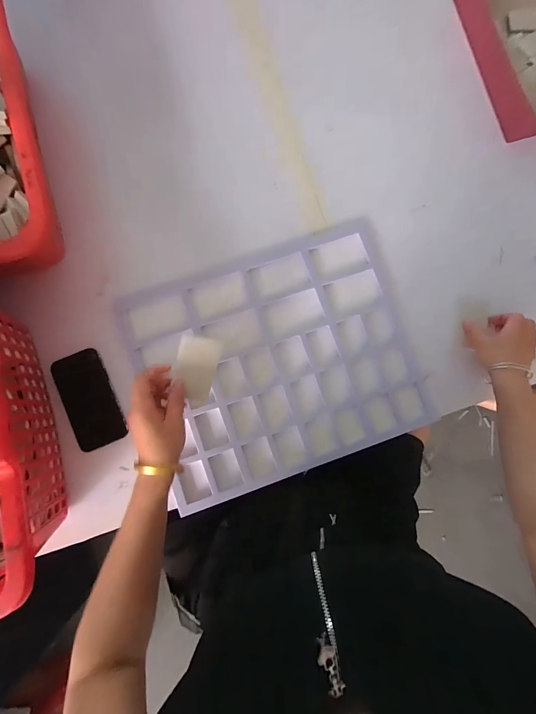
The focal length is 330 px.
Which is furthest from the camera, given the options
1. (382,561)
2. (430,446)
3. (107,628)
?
(430,446)

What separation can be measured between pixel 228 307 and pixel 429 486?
1108 mm

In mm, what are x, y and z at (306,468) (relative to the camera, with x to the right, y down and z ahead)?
(59, 172, 496)

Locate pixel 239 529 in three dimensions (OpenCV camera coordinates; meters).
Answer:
(-0.042, 0.258, 0.480)

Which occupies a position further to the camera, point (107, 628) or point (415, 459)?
point (415, 459)

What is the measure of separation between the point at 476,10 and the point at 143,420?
2.821 feet

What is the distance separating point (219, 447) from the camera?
0.493 metres

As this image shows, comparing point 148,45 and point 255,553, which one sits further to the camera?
point 148,45

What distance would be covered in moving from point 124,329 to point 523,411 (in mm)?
569

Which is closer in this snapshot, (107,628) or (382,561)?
(107,628)

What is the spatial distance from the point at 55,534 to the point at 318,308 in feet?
1.646

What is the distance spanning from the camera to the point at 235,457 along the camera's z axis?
1.616ft

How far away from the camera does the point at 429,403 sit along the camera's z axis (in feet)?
1.724

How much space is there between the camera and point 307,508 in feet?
1.590

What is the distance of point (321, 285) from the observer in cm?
53.0

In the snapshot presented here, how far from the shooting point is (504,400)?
0.437 m

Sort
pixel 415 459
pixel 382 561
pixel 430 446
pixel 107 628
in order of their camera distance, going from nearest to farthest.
pixel 107 628, pixel 382 561, pixel 415 459, pixel 430 446

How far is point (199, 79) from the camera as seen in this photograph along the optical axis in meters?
0.582

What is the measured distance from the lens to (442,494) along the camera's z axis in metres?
1.176

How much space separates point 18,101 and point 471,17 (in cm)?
74.4

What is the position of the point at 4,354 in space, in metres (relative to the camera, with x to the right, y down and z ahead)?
(-0.331, -0.003, 0.404)

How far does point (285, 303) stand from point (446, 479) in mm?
1039

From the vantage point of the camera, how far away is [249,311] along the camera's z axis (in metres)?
0.530
